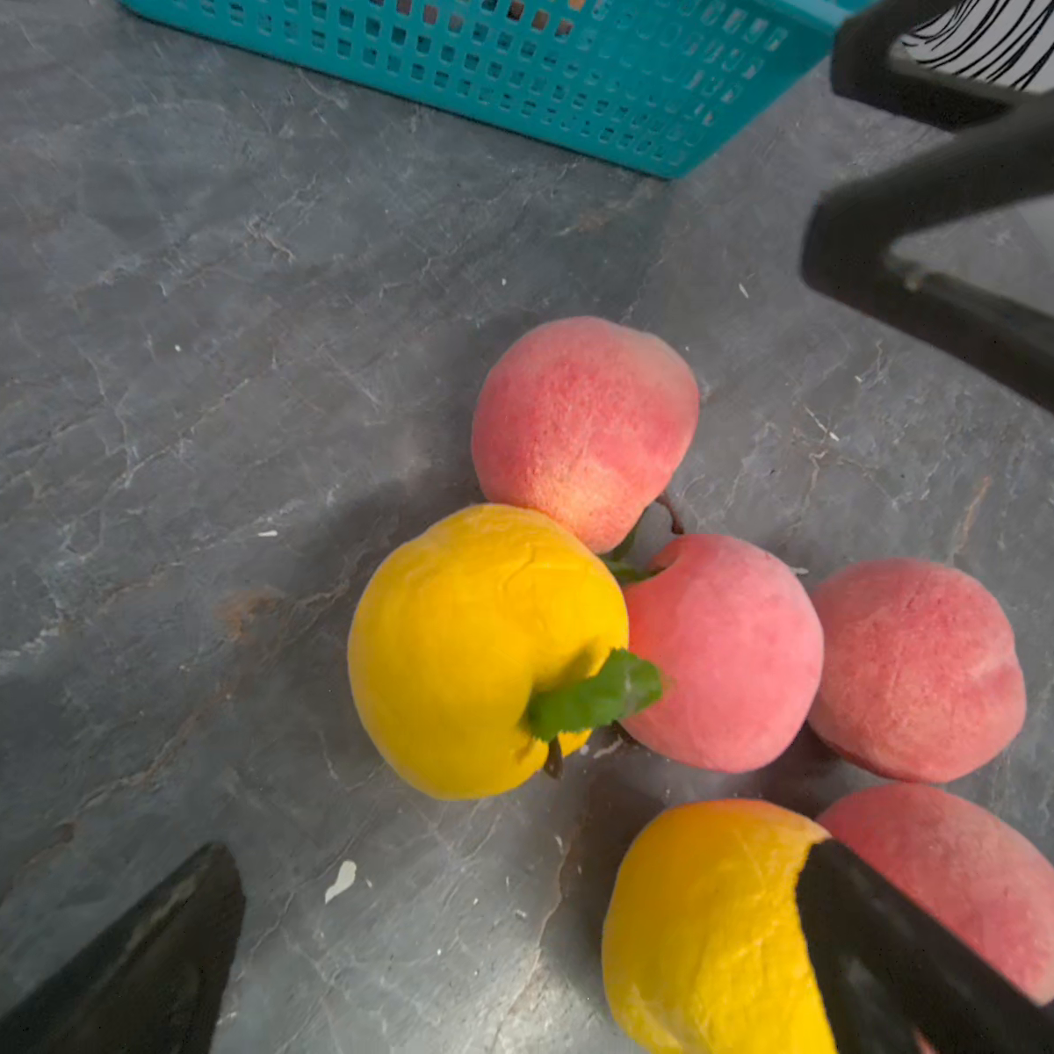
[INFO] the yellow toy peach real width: 2.9 inches
